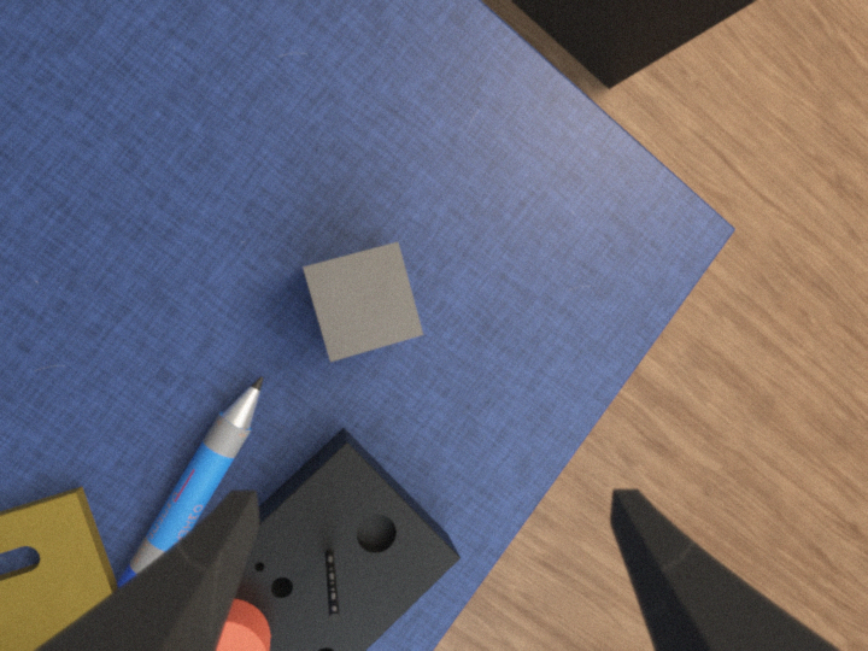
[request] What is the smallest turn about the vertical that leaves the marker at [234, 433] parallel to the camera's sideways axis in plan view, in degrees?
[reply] Around 59°.
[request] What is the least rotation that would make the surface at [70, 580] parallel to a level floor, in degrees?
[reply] Around 0°.
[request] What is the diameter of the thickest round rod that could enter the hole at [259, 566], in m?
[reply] Around 0.005 metres.
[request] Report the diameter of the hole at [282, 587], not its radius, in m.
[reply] Around 0.011 metres.
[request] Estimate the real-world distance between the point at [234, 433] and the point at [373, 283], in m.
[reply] Around 0.109 metres.
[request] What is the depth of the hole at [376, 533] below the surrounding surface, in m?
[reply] Around 0.010 metres.
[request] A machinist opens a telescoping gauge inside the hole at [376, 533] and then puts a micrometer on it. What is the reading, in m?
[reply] Around 0.021 metres.
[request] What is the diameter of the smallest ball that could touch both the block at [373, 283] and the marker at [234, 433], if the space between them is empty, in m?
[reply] Around 0.037 metres.
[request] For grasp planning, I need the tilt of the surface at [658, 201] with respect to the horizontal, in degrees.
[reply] Around 0°.
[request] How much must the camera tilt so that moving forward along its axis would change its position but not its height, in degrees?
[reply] Around 78°.
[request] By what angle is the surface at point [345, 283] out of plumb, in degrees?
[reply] Around 90°.
